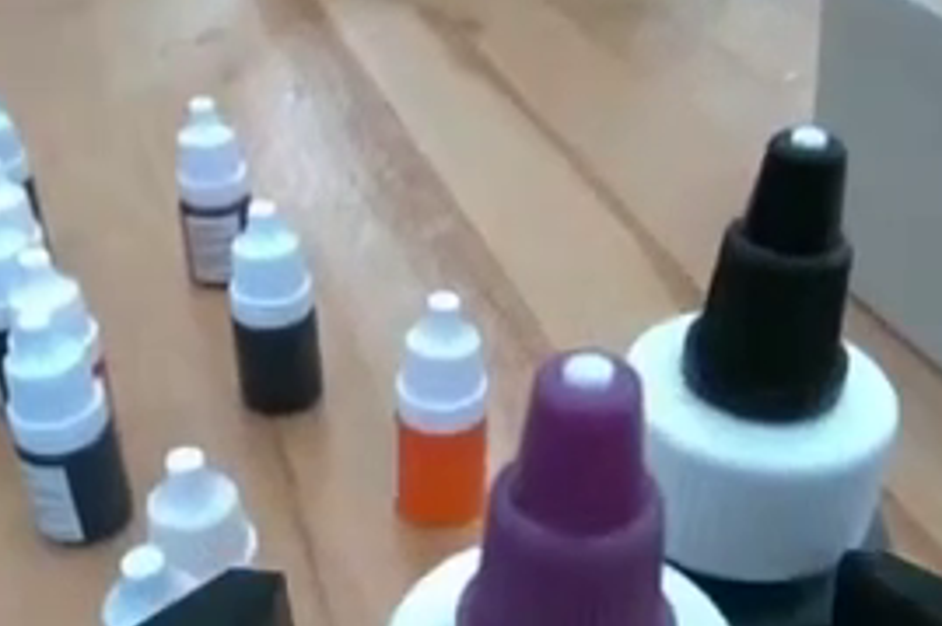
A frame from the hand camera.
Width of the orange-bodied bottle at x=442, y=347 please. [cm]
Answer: about 1.7 centimeters
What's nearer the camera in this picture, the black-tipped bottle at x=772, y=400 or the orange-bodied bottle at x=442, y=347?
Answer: the black-tipped bottle
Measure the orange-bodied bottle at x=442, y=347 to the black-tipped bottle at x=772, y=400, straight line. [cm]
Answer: about 11.6 centimeters
